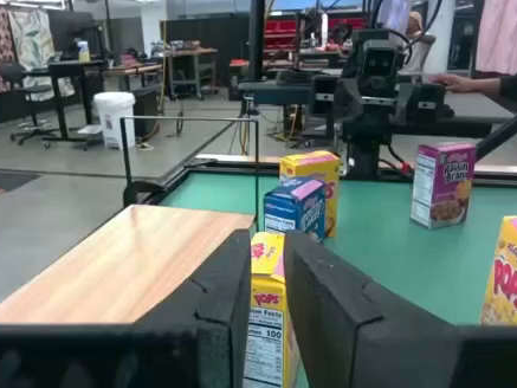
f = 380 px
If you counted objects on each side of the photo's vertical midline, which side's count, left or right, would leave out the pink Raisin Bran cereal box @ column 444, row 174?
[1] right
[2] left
[2]
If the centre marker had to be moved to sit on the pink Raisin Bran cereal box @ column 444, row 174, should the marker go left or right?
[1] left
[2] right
[2]
